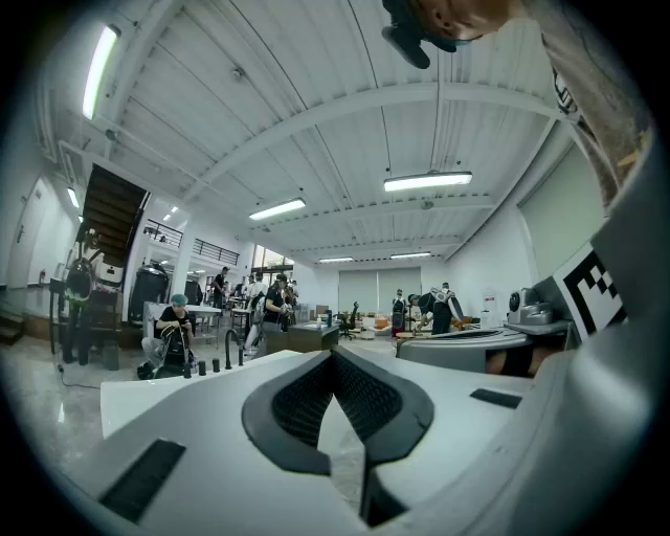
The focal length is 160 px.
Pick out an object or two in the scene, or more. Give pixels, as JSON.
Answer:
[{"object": "bathtub", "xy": [147, 396]}]

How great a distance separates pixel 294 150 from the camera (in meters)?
1.626

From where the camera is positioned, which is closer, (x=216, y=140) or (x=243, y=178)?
(x=216, y=140)

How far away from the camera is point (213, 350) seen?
2.226 m

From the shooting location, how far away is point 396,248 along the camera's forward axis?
4.138m

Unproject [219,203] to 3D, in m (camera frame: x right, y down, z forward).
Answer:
(-2.281, -1.245, 2.562)

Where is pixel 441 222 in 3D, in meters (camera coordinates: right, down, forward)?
(2.316, -0.980, 3.027)

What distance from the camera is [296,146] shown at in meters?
1.563

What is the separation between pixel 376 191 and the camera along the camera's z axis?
90.91 inches

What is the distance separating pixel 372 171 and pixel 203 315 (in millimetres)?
3639

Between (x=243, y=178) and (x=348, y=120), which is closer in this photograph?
(x=348, y=120)

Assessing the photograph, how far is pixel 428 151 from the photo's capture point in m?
1.476

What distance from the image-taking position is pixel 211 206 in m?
2.647

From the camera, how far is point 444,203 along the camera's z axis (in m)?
2.237

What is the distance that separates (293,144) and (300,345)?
237.8 cm

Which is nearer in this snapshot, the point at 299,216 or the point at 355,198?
the point at 355,198

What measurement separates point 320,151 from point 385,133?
774 mm

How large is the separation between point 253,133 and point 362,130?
1.206m
